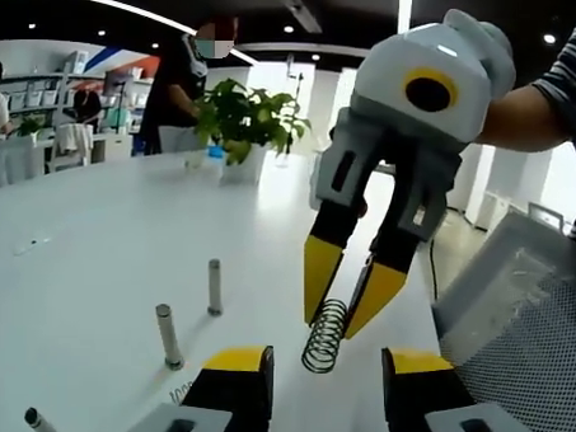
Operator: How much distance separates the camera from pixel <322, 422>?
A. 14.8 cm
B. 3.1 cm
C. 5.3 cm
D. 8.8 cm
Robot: A.
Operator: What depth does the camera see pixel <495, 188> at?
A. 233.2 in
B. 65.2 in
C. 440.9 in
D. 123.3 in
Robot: D.
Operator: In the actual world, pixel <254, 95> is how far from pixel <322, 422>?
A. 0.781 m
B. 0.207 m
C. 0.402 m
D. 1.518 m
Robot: A.
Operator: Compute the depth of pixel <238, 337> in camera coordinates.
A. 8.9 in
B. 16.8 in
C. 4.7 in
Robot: A.
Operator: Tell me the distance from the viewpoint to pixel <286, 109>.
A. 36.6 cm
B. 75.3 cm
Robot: B.
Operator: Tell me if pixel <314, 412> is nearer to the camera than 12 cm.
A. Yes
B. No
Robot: B.
